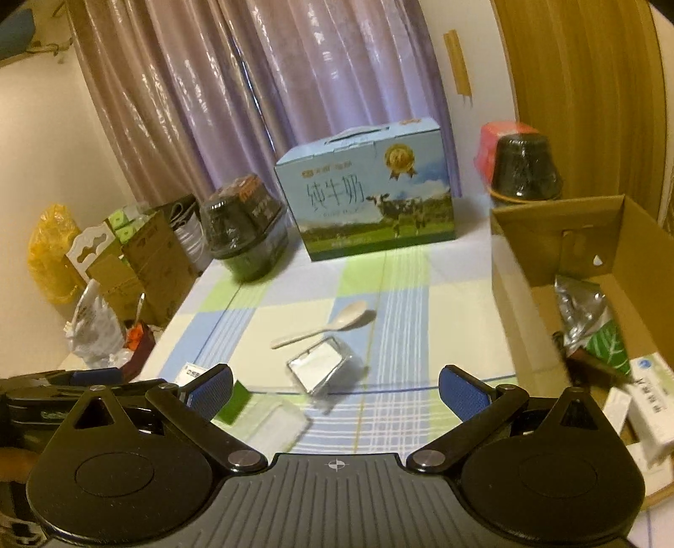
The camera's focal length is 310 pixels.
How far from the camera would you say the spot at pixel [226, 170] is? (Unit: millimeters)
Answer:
roughly 1472 mm
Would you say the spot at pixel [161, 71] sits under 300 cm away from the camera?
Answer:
yes
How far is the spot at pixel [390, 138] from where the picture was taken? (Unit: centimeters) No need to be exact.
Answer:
roughly 43 cm
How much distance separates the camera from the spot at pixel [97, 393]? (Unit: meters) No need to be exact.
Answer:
roughly 0.07 m
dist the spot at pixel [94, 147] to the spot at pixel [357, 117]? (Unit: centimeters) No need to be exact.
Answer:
roughly 161 cm
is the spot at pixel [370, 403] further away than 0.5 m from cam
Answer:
no
